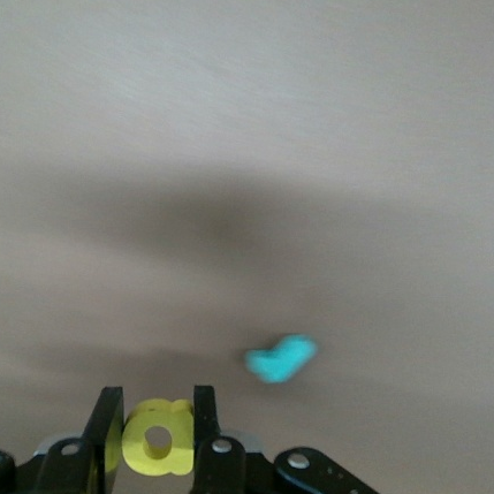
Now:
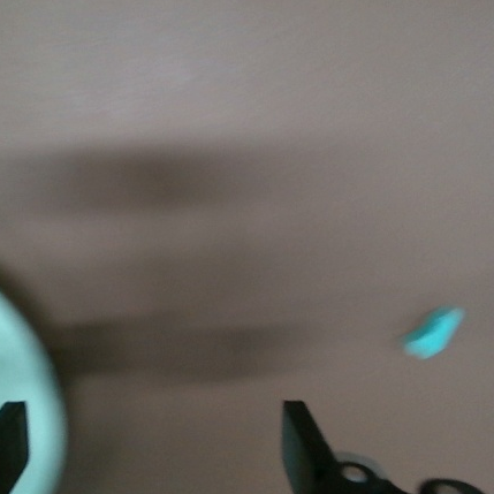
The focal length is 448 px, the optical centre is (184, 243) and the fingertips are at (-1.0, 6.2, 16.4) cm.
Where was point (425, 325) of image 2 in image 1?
[277, 347]
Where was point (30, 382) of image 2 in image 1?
out of view
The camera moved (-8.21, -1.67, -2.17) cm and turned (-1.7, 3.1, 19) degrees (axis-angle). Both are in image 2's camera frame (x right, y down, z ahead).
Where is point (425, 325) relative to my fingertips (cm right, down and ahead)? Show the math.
Match in image 1: (277, 347)
Lens distortion: small
Corrected for the turn = (277, 347) rotated by (1.7, -3.1, -19) degrees = (278, 301)
Parallax in x = 278 - 425 = -147 px
Pixels from centre = 278 - 184 = 94 px
Depth = (focal length · move right - pixels from centre · move ahead) / parallax = (448 · (-8.21) - 94 · (-2.17)) / (-147) = (-3678.08 - (-203.98)) / (-147) = -3474.1 / (-147) = 23.6 cm
Right of the camera ≈ 12.8 cm
Down from the camera ≈ 4.4 cm
Offset = (right, down, depth) - fingertips = (12.8, 4.4, 23.6) - (-1.0, 6.2, 16.4) = (13.8, -1.8, 7.2) cm
Between the fingers? no
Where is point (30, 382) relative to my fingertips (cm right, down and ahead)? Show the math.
Match in image 1: out of view, so can't triangulate
Depth ≈ 20.0 cm
Right of the camera = (x - centre x) · depth / focal length = (30 - 184) · 20.0 / 448 = -6.9 cm
Down from the camera = (y - centre y) · depth / focal length = (382 - 243) · 20.0 / 448 = 6.2 cm
Offset = (right, down, depth) - fingertips = (-6.9, 6.2, 20.0) - (-1.0, 6.2, 16.4) = (-5.9, 0.0, 3.6) cm
Between the fingers? no
